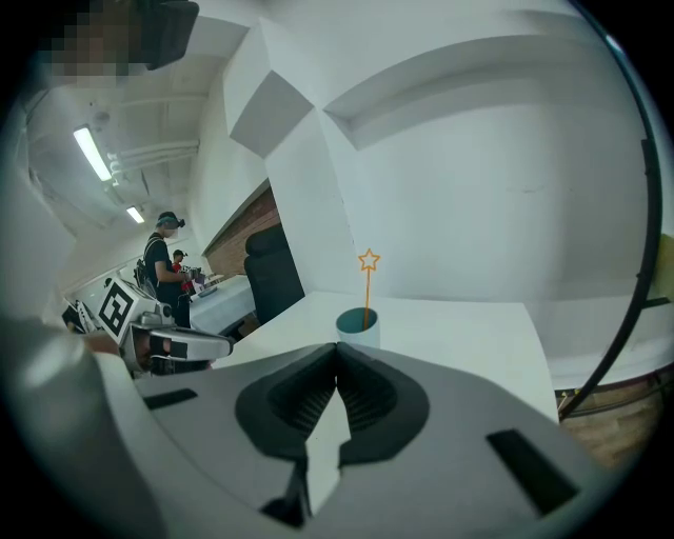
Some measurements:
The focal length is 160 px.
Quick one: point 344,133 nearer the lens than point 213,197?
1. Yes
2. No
1
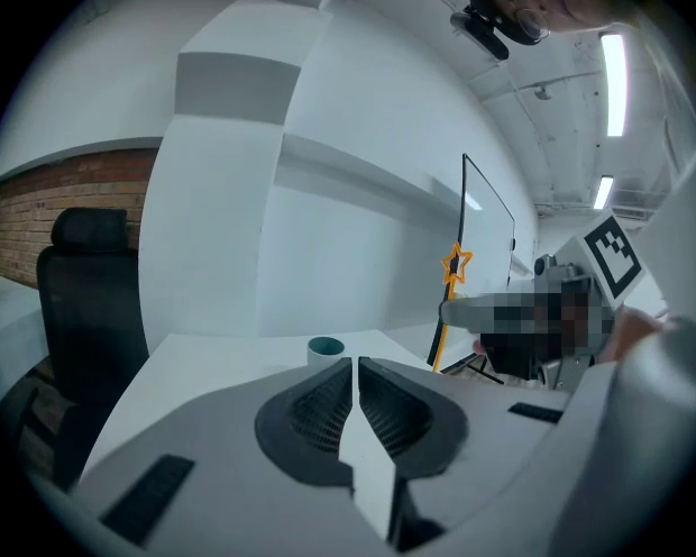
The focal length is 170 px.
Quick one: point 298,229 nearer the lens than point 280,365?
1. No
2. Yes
1
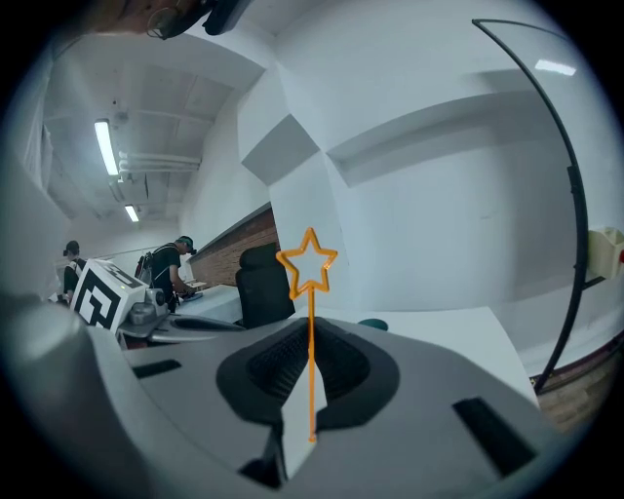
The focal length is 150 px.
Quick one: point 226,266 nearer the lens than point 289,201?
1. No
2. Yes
1
